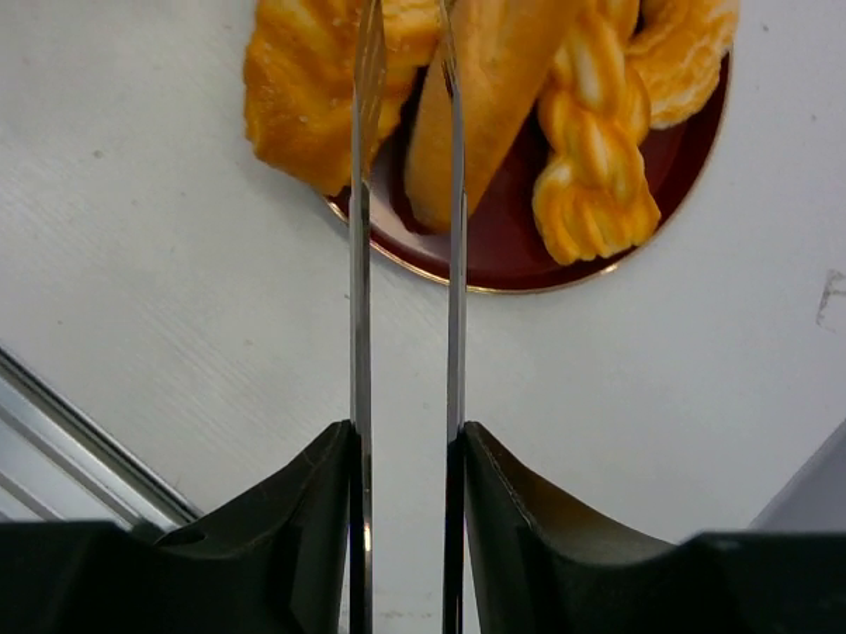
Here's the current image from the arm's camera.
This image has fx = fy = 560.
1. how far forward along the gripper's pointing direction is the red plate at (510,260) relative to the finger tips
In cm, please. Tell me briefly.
19.6cm more.
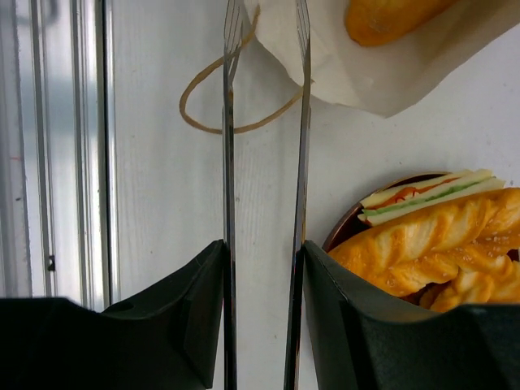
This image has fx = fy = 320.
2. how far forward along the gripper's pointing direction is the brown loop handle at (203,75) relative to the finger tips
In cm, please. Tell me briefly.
20.4cm more.
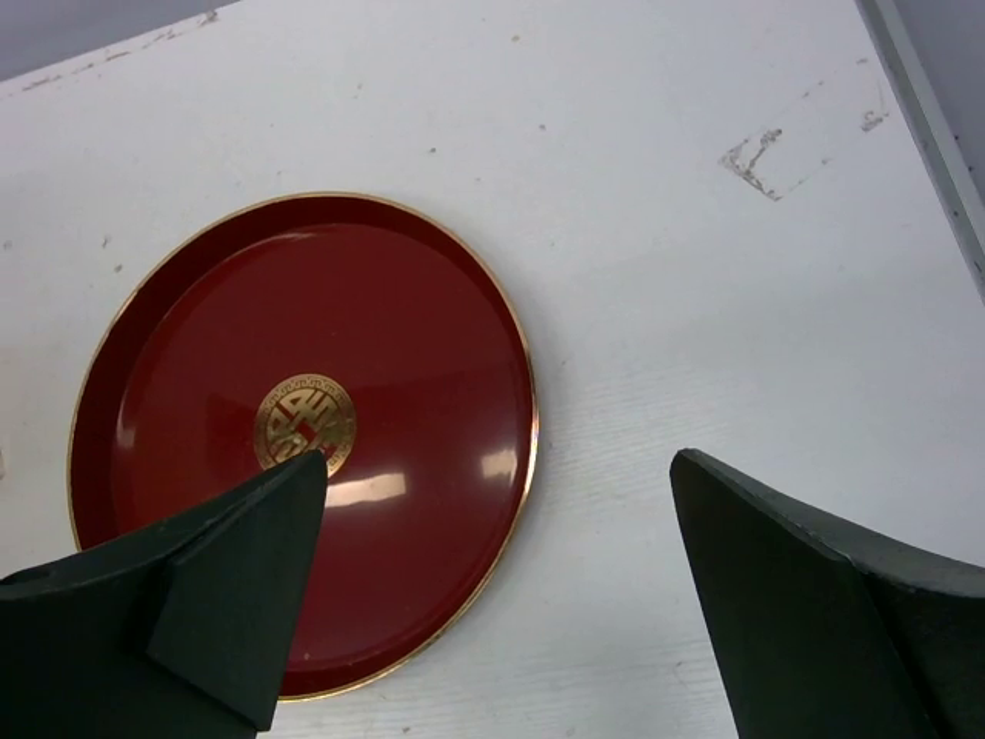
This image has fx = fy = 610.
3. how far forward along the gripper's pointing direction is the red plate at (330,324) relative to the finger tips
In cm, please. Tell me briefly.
19.7cm more.
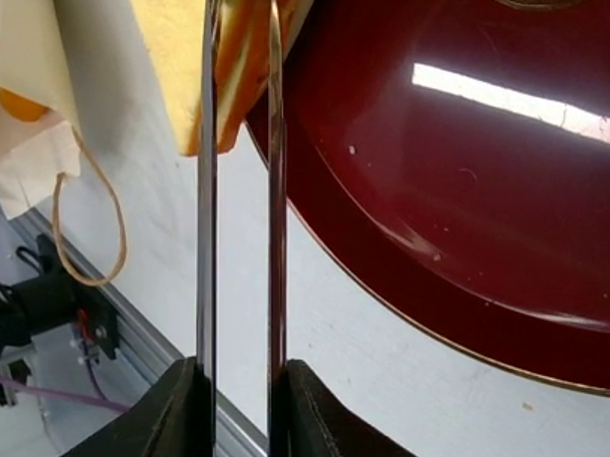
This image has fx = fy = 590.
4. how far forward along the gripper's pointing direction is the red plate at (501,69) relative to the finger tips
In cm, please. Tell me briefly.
9.6cm more.
